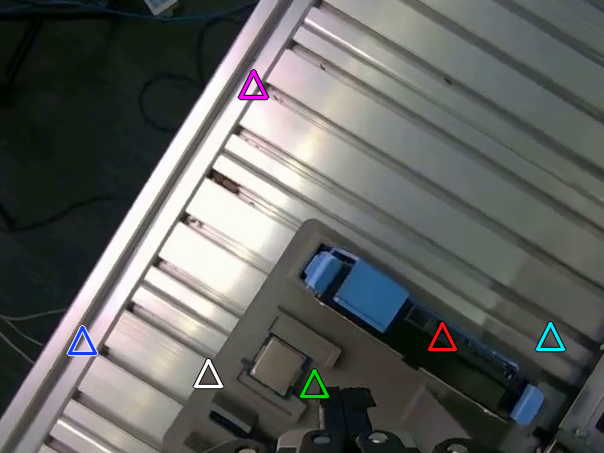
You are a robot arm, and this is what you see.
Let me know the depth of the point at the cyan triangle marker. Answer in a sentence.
It's about 347 millimeters away.
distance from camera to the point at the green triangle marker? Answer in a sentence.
I'd say 336 millimeters.
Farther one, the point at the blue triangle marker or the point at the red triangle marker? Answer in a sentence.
The more distant is the point at the blue triangle marker.
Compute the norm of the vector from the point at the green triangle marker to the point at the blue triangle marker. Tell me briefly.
About 182 millimeters apart.
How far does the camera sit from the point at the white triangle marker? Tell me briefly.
Roughly 340 millimeters.
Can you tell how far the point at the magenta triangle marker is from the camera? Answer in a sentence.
The camera is 359 millimeters from the point at the magenta triangle marker.
